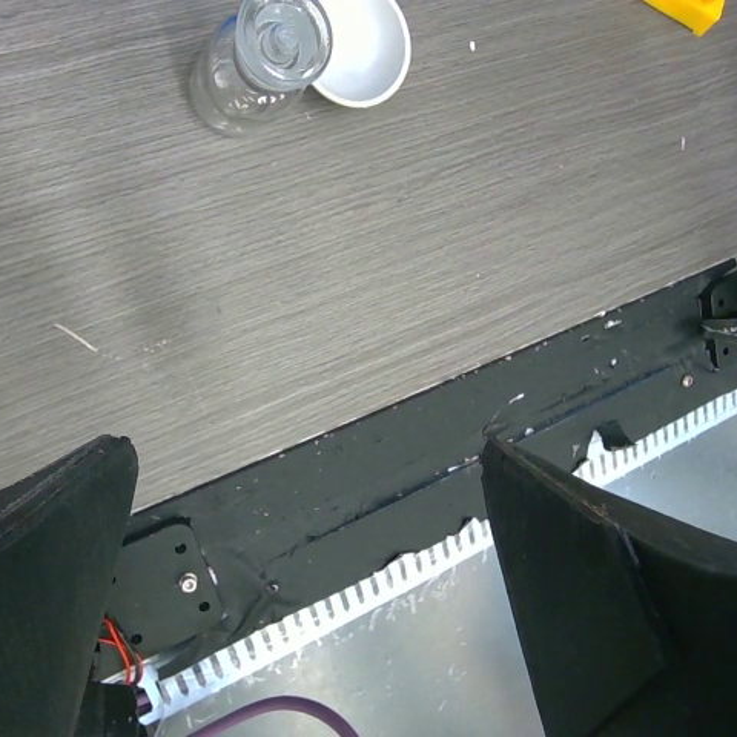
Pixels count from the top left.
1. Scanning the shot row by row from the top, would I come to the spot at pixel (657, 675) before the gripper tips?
No.
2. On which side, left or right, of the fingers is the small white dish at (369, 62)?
The answer is right.
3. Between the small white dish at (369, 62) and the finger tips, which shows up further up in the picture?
The small white dish at (369, 62) is further up in the picture.
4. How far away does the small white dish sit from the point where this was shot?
31.5 centimeters or so.
